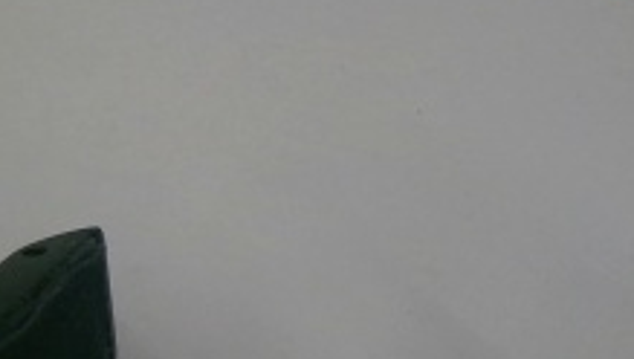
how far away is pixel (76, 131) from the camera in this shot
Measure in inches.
6.6 inches.
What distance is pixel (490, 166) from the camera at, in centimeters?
21.2 centimeters.
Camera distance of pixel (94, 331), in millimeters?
87 millimeters.
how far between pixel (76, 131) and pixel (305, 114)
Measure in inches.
2.7 inches.
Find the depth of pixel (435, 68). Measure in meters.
0.249 meters.
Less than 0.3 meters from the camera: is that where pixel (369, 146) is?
Yes.
